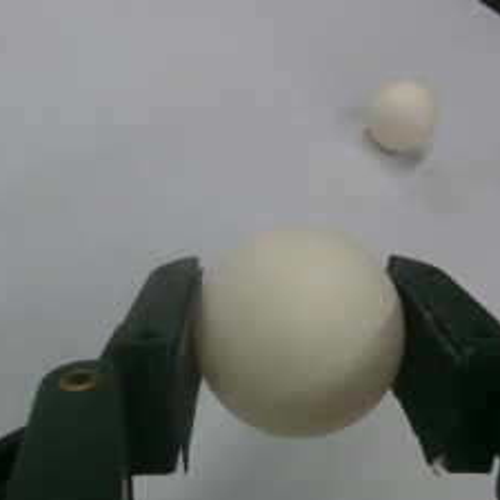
Question: Camera-to-white ball located at x=401, y=110 range (m)? No need to be exact.
Answer: 0.27m.

Question: What's the actual width across the white ball located at x=401, y=110 (m)? No need to be exact.
Answer: About 0.04m across.

